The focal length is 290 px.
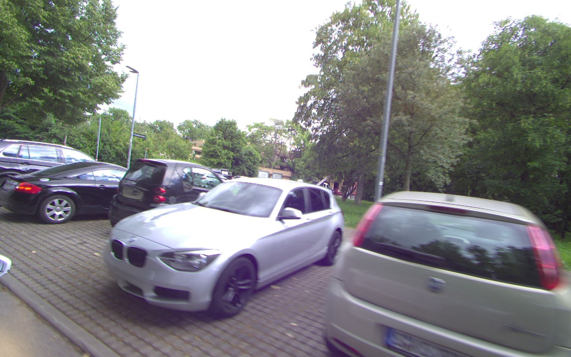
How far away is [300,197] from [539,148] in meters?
14.7

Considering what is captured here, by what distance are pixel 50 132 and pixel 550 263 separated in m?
37.7

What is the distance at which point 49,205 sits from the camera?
19.8ft

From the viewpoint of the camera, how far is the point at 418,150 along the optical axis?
41.3ft

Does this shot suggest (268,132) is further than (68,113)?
Yes

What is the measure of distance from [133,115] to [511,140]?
70.0 feet

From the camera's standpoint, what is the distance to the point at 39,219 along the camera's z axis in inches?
254

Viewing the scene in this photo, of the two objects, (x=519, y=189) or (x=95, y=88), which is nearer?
(x=95, y=88)

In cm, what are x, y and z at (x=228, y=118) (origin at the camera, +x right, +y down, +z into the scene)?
(-950, -1064, 4806)

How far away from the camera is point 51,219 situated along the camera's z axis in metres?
6.03

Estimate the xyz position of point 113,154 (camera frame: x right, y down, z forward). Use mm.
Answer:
(-19789, -3542, 33417)

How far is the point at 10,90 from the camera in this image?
42.3 ft

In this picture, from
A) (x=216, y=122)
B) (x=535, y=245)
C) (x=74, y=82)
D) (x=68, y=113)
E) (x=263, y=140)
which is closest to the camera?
(x=535, y=245)

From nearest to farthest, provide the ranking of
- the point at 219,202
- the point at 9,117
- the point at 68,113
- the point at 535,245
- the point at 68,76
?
1. the point at 535,245
2. the point at 219,202
3. the point at 68,76
4. the point at 68,113
5. the point at 9,117

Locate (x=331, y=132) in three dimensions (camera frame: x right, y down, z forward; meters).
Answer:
(3.59, -4.20, 23.80)

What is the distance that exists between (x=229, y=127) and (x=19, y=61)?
3789cm

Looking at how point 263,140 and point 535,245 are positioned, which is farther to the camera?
point 263,140

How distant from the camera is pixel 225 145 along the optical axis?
45938 millimetres

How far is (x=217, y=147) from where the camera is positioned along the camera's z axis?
45.6 m

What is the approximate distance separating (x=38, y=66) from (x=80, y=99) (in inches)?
67.3

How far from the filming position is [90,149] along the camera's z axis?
3136 cm

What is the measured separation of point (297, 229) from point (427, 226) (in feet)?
5.36

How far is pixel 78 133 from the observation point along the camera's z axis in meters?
31.3
